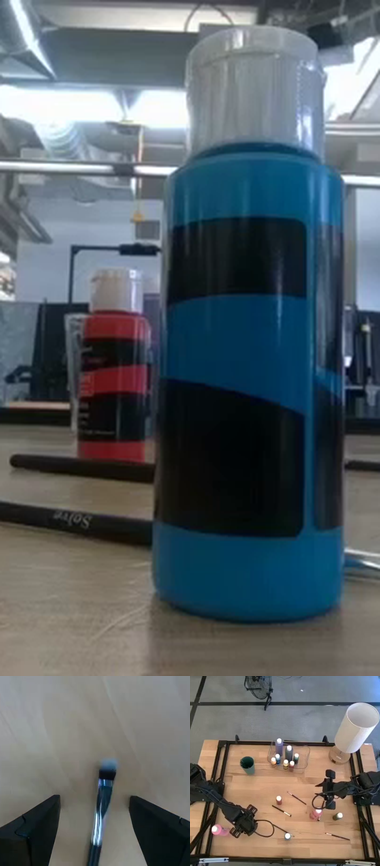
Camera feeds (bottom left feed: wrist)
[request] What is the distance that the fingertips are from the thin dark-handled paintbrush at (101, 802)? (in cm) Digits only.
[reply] 0.5
